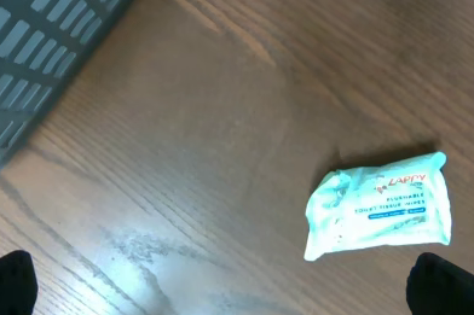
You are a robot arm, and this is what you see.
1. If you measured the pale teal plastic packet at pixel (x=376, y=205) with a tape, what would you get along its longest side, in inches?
4.7in.
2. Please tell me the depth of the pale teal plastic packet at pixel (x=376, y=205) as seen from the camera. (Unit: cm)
33.7cm.
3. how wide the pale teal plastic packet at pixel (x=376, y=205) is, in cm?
6.5cm.
